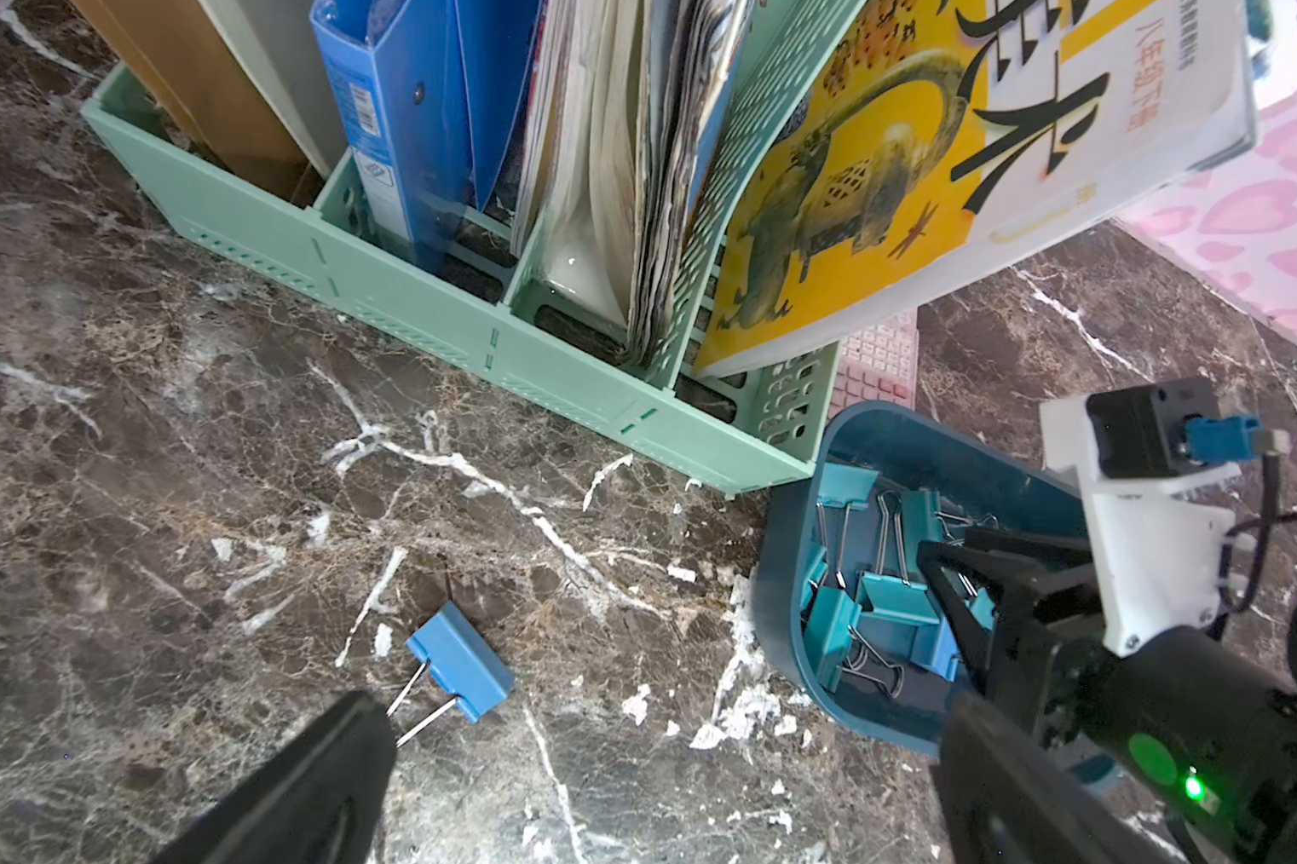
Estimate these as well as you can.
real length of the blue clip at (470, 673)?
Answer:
Physically, the blue clip at (470, 673) is about 5.0 cm in length.
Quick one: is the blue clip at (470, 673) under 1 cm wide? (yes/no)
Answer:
no
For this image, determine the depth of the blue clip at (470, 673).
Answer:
Measured from the camera, the blue clip at (470, 673) is 27.3 cm away.
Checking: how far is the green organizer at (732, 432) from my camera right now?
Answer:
Measured from the camera, the green organizer at (732, 432) is 27.0 cm away.
